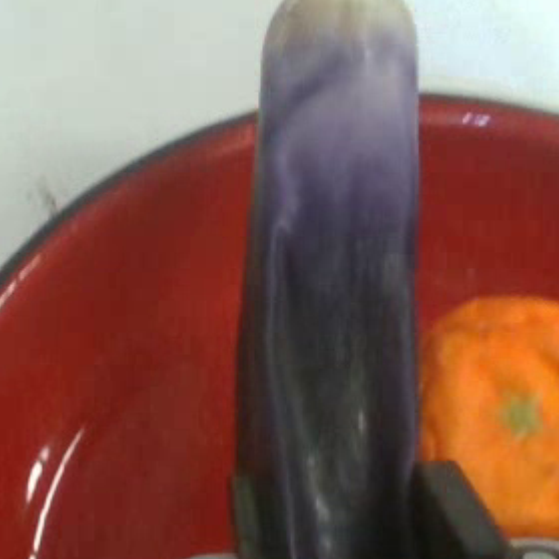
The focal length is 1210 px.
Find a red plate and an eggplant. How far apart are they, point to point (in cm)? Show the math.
Red plate: at (67, 457), depth ≈ 30.0 cm
Eggplant: at (329, 413), depth ≈ 17.4 cm
Difference in the image plane ≈ 4.8 cm
Depth difference = 30.0 - 17.4 = 12.6 cm
Distance = √(difference in the image plane² + depth difference²) = √(4.8² + 12.6²) = 13.5 cm
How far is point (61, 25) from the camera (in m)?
0.34
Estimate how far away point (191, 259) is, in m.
0.30
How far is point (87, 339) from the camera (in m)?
0.30
